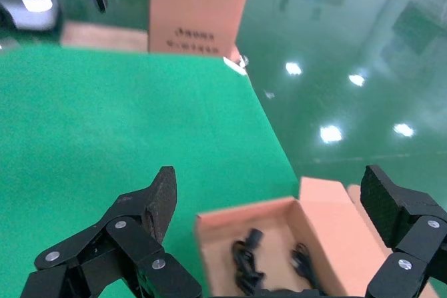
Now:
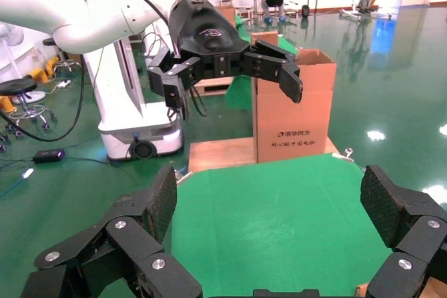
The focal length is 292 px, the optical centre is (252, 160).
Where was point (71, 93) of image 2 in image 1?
out of view
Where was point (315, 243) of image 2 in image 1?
[168, 157]
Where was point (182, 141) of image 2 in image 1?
[57, 18]
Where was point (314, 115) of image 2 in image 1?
[222, 18]
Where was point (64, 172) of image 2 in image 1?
out of view
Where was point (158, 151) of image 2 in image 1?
[17, 23]
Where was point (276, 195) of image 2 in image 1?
[135, 93]
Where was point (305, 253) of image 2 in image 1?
[151, 168]
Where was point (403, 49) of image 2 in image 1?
out of view
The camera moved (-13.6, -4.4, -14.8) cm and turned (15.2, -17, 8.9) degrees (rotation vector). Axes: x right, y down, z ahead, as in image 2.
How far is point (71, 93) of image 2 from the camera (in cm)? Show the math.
Same point in image 1: out of view, so can't triangulate
Depth by eye ~ 402.9 cm
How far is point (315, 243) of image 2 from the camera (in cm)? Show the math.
Same point in image 1: (168, 157)
Lens distortion: small
Corrected for the turn = (168, 157) rotated by (-15.2, 17, -8.9) degrees = (262, 241)
Shift in x = 262 - 315 = -53 px
Pixels from centre = 262 - 252 = 10 px
Depth = (focal length * move right - pixels from centre * move ahead) / shift = (292 * (-13.6) - 10 * (-14.8)) / (-53) = (-3971.2 - (-148)) / (-53) = -3823.2 / (-53) = 72.1 cm
